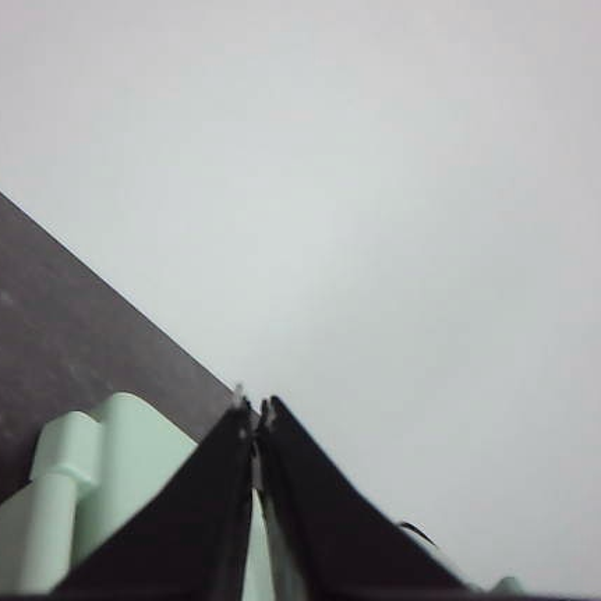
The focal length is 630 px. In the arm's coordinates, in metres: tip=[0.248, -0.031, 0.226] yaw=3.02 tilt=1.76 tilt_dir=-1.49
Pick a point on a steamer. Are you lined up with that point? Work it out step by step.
Steamer: pixel (64, 519)
Going straight down, the gripper lands: below the picture
Offset right in the picture ≈ 0.011 m
Offset up in the picture ≈ 0.134 m
Picture right, in the arm's axes = (cos(yaw), sin(yaw)) = (cos(3.02), sin(3.02)) = (-0.993, 0.121)
Picture up, in the arm's axes = (-sin(yaw), cos(yaw)) = (-0.121, -0.993)
Move = offset right × picture right + offset up × picture up = 0.011 × (-0.993, 0.121) + 0.134 × (-0.121, -0.993) = (-0.027, -0.132) m
Target = tip + move = (0.248, -0.031) + (-0.027, -0.132) = (0.221, -0.163) m
Length of the move = √((-0.027)² + (-0.132)²) = 0.135 m
Lined up (within 0.02 m)? 0.135 ≥ 0.02, so no
